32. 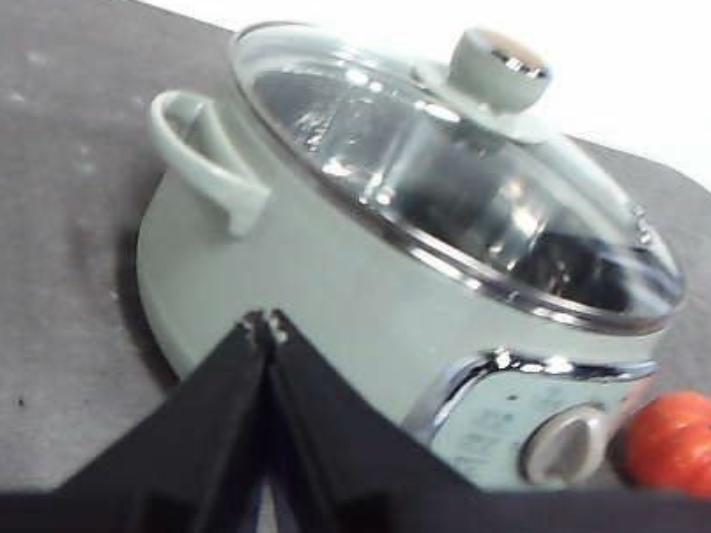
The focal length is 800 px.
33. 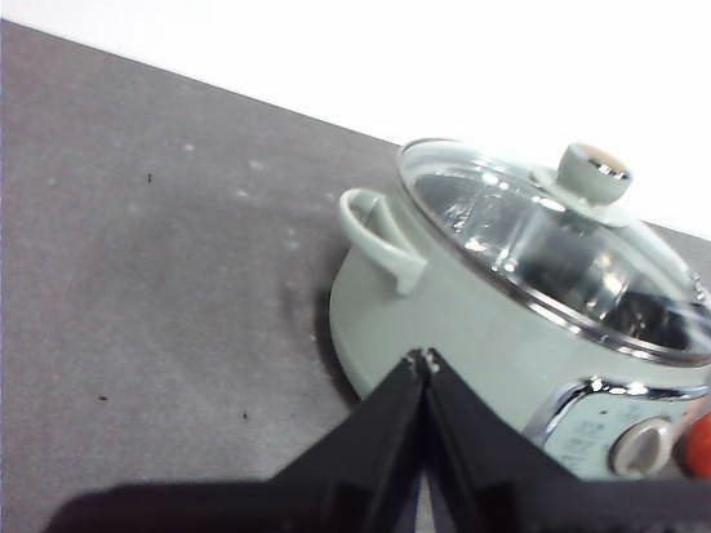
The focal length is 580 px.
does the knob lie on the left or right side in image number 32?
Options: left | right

right

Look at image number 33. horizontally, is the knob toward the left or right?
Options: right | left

right

